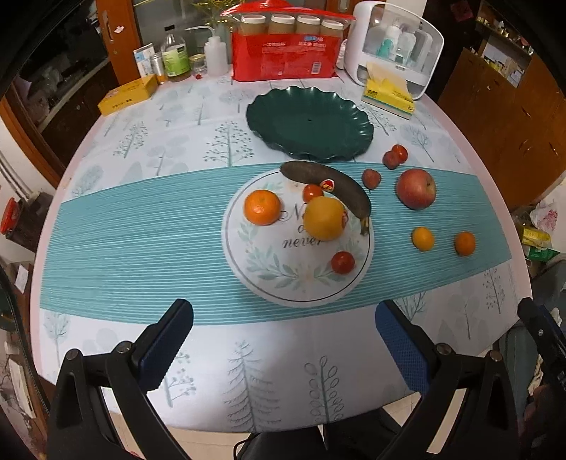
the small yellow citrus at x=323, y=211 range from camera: 240 millimetres
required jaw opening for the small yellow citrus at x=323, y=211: 46 millimetres
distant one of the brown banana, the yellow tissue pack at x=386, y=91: the yellow tissue pack
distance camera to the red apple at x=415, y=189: 265 millimetres
